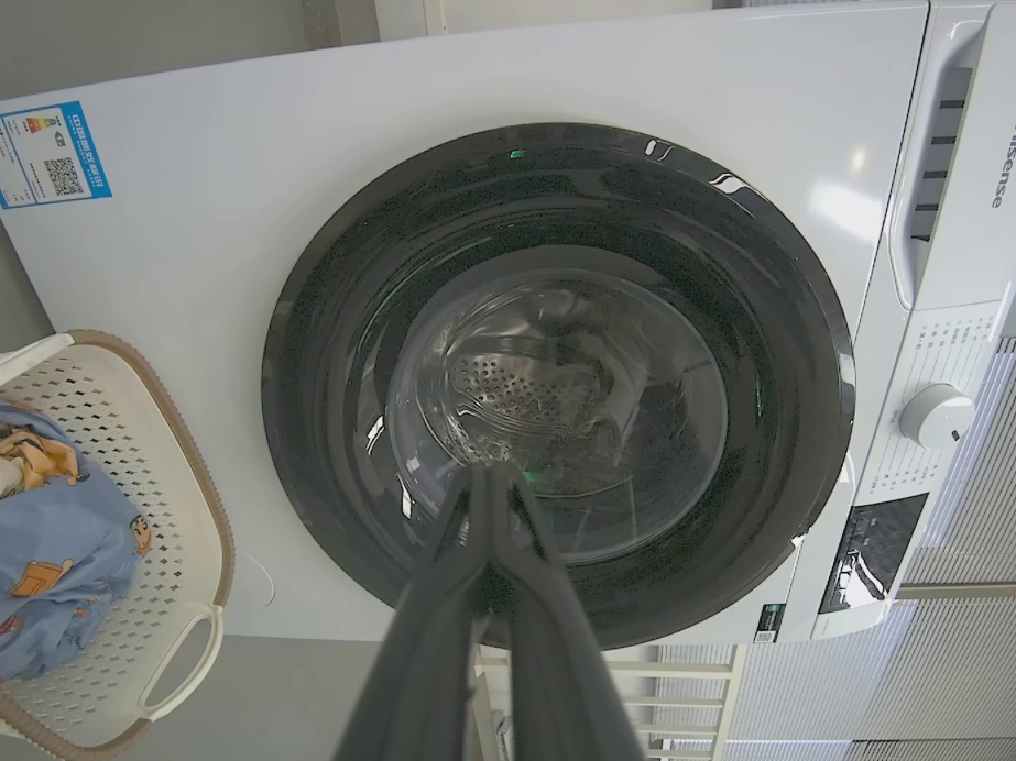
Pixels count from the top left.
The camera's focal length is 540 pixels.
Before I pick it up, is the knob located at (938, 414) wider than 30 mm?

yes

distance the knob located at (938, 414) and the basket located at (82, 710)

approximately 708 mm

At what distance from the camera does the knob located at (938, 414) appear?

approximately 427 mm

